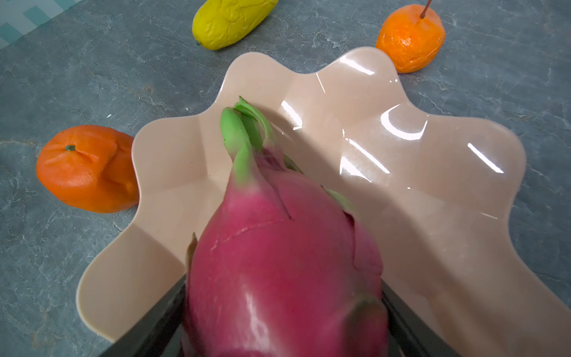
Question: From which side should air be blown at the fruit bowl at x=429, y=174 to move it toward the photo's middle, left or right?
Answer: right

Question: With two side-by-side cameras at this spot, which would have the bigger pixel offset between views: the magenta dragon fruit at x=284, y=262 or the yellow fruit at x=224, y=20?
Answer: the magenta dragon fruit

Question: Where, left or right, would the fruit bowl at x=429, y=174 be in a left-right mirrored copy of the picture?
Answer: left

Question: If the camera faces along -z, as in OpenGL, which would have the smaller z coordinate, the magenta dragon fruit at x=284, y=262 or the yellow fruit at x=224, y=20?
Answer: the yellow fruit

